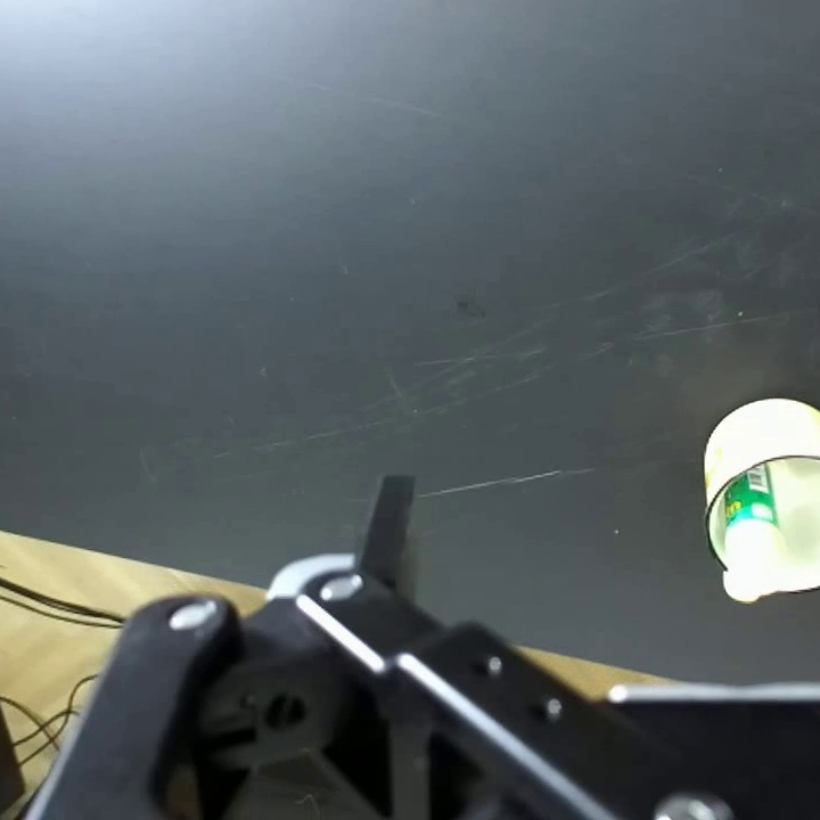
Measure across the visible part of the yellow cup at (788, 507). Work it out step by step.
Actual span ≈ 11.8 cm
Endpoints: (766, 398), (806, 590)
Apparent span = sqrt((806 - 766)^2 + (590 - 398)^2) = 196 px
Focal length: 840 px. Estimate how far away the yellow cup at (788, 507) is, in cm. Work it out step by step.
Depth = focal length * actual span / apparent span = 840 * 11.8 / 196 = 50.6 cm
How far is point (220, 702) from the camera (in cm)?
10.0
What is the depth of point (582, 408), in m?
0.56
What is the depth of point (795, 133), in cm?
46.3
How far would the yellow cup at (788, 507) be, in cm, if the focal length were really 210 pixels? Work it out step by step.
Depth = focal length * actual span / apparent span = 210 * 11.8 / 196 = 12.6 cm
